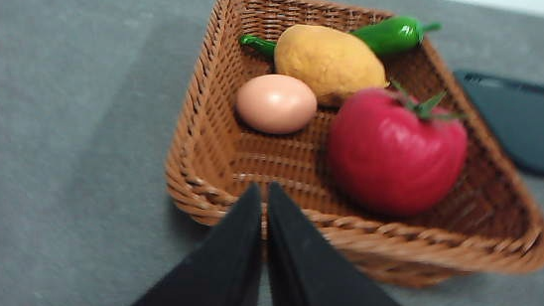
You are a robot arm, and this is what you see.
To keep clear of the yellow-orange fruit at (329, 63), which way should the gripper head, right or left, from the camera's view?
left
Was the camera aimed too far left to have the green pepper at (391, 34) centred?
yes
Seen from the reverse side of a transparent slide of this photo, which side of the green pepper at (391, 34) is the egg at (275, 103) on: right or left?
right
